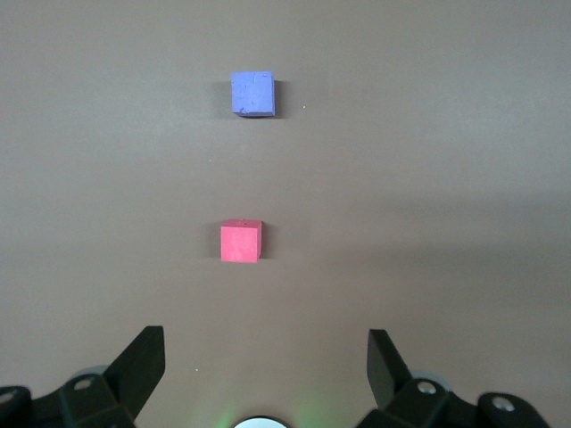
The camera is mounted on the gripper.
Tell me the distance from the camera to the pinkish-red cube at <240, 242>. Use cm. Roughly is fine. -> 56 centimetres
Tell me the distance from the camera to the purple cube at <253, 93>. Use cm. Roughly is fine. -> 52 centimetres
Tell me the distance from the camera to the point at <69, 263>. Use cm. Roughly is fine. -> 64 centimetres
